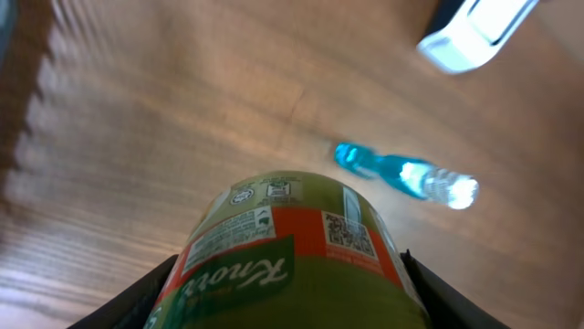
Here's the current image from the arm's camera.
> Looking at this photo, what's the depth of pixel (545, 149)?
56.8 cm
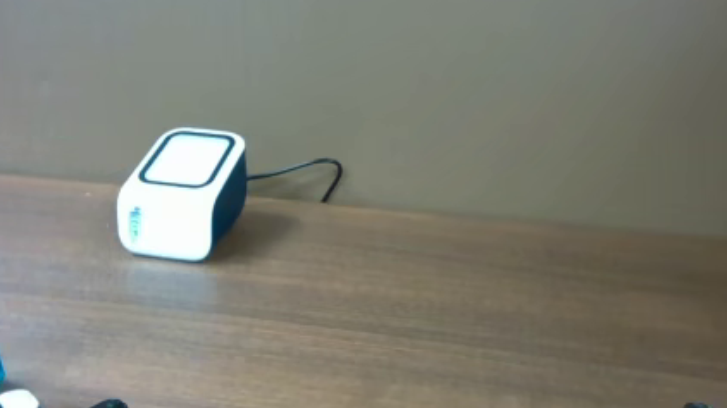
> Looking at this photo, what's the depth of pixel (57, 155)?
68.5 cm
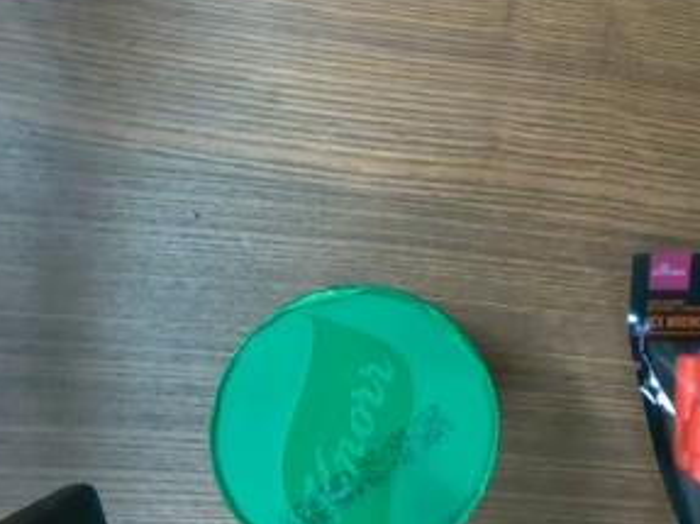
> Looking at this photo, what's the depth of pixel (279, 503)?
18.3 cm
